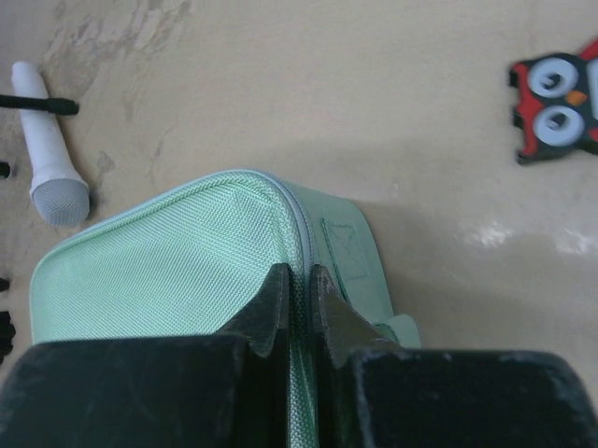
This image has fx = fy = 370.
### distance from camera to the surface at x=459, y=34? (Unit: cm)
about 20.6 centimetres

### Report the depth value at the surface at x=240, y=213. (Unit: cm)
about 16.0 centimetres

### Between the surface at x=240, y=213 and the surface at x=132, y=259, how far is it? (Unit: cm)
about 8.0 centimetres

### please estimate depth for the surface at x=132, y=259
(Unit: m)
about 0.198 metres

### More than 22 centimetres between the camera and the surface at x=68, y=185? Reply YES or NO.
YES

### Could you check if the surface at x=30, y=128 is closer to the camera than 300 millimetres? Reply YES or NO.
NO

